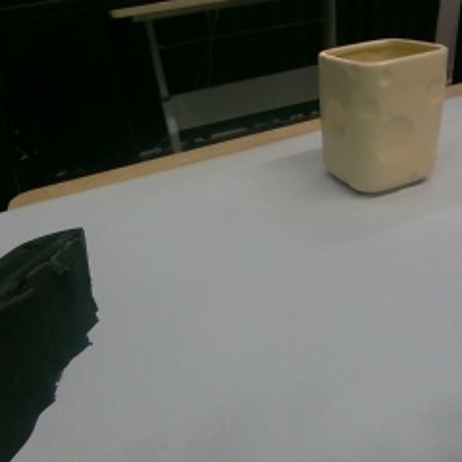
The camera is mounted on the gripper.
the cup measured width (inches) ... 3.7
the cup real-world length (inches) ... 5.4
